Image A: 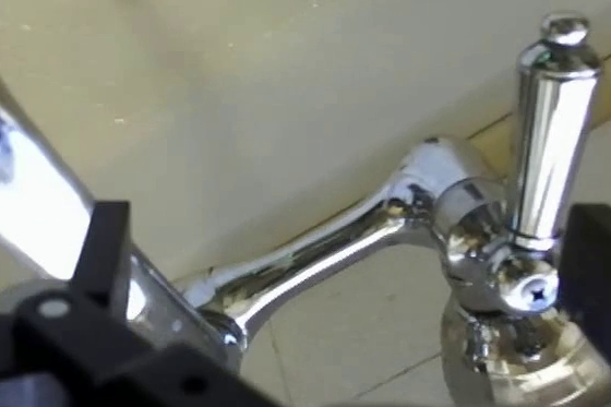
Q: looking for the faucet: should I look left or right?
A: Right
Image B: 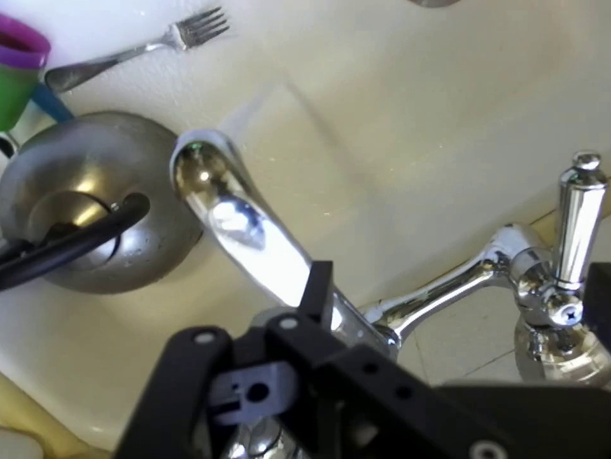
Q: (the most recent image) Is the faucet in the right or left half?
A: Right
